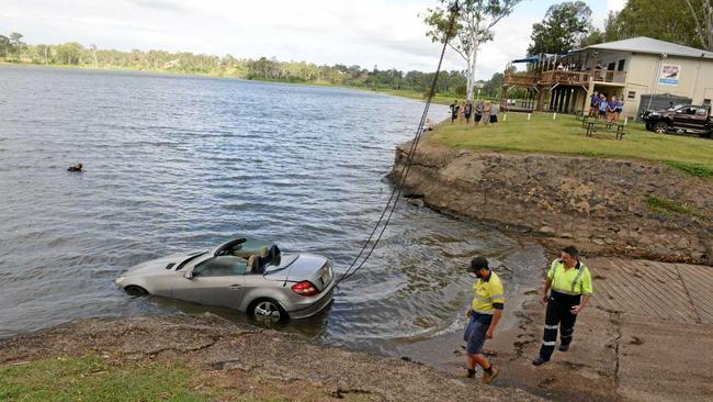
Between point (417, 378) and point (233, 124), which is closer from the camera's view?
point (417, 378)

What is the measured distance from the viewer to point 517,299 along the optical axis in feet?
40.9

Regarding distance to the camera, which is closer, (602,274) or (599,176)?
(602,274)

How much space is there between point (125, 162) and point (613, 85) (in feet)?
107

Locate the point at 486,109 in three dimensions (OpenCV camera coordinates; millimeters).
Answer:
(8108, -5713, 32469)

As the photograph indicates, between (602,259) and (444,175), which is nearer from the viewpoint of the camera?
(602,259)

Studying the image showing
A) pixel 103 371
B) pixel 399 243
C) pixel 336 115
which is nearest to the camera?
pixel 103 371

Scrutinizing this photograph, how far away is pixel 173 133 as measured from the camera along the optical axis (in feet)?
140

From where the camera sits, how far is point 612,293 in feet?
40.5

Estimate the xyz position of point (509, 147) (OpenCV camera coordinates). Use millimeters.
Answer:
(6550, -2277, 22281)

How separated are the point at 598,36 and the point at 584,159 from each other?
68924 mm

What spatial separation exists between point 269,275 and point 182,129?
38.9 metres

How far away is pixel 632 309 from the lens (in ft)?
37.4

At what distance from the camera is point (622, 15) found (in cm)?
6925

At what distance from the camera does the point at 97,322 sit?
31.7ft

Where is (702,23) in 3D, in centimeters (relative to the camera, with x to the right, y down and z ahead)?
(3623, -1855, 5450)

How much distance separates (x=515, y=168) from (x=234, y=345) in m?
15.0

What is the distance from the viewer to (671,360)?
9086mm

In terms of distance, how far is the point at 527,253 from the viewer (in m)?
16.1

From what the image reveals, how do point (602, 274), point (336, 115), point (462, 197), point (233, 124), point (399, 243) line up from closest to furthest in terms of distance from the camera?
point (602, 274)
point (399, 243)
point (462, 197)
point (233, 124)
point (336, 115)

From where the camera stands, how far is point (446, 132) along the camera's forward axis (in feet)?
95.8

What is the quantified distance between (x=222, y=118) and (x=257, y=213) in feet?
143

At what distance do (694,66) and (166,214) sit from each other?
36.2m
